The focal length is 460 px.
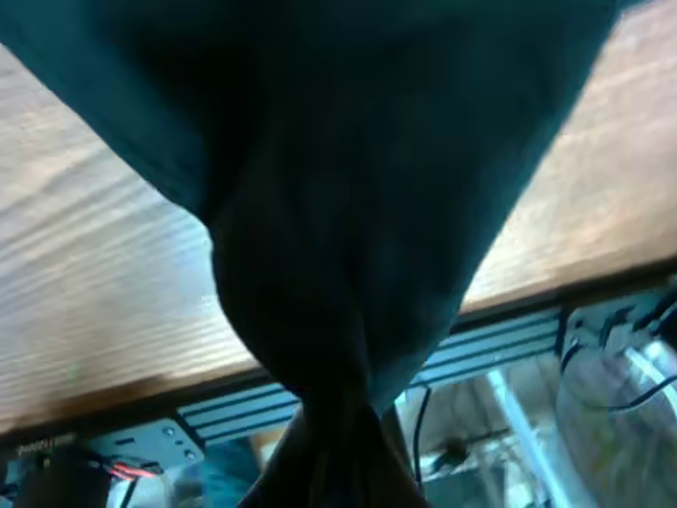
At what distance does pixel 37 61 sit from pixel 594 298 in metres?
0.37

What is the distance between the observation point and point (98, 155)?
0.769ft

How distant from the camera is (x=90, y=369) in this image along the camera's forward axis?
331 mm

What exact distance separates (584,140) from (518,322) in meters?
0.14

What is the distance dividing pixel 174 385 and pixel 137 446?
0.06 metres

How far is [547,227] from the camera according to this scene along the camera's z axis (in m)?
0.31

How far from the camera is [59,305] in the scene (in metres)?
0.29

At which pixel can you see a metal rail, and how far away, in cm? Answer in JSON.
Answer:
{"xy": [237, 402], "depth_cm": 35.3}

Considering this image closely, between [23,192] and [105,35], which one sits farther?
[23,192]

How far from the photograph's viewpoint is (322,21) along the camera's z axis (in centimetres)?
21.1

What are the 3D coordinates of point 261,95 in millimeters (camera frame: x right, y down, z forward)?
(-38, -78, 224)

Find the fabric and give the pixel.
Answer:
(351,212)

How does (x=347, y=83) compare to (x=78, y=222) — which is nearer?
(x=347, y=83)

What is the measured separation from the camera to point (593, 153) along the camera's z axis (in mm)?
279

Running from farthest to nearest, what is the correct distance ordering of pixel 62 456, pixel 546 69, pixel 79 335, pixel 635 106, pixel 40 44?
pixel 62 456, pixel 79 335, pixel 635 106, pixel 546 69, pixel 40 44

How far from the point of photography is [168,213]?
26.2cm

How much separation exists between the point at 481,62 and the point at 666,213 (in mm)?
196

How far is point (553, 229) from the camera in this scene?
314mm

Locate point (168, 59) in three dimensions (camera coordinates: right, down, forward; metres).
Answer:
(-0.078, -0.089, 0.208)
